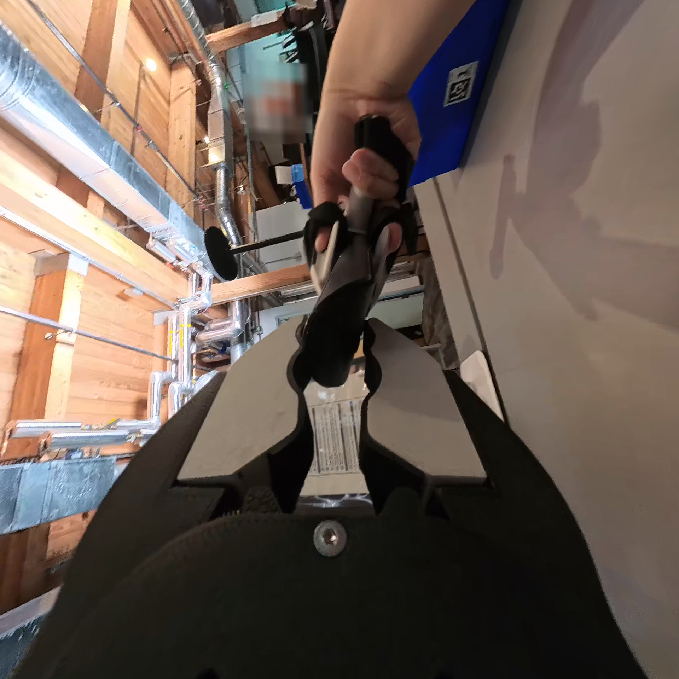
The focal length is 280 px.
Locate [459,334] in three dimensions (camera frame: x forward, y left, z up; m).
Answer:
(0.606, -0.255, 0.012)

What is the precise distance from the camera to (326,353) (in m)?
0.111

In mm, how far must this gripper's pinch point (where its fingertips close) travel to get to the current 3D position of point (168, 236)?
3399

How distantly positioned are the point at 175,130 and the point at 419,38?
5864 mm

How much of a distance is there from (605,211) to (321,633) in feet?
0.937

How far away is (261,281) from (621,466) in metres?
3.406

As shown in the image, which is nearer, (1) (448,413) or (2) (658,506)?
(1) (448,413)

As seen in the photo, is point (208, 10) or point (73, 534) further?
point (208, 10)

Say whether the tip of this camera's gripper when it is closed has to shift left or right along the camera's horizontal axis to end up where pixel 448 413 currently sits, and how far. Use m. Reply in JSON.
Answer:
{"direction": "right", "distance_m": 0.031}

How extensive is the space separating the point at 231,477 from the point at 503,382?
45.1 centimetres

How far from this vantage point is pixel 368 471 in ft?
0.249

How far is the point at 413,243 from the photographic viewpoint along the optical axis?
290 mm

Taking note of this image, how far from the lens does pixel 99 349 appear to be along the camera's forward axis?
270.7 cm

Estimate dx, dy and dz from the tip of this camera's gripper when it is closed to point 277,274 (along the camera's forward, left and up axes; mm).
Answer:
(3185, 728, 750)

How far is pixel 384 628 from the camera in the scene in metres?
0.040

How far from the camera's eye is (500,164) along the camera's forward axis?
33.0cm

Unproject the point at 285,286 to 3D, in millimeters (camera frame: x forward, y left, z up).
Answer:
(3356, 631, 619)

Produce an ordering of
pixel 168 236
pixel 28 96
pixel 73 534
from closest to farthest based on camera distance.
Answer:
pixel 28 96, pixel 73 534, pixel 168 236

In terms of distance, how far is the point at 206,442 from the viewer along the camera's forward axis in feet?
0.229

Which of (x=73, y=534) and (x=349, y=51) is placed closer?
(x=349, y=51)

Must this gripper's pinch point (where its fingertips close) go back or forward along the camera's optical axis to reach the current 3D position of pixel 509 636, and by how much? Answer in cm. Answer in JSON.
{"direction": "back", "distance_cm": 10.4}

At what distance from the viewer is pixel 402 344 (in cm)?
10.8

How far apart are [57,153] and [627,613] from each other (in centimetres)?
319.6

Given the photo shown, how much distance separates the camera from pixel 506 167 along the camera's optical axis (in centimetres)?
31.8

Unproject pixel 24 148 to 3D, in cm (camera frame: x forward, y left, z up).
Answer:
(238.6, 263.4, 160.4)

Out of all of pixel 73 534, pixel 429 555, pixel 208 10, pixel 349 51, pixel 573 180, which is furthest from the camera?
pixel 208 10

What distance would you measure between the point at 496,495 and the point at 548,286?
11.55 inches
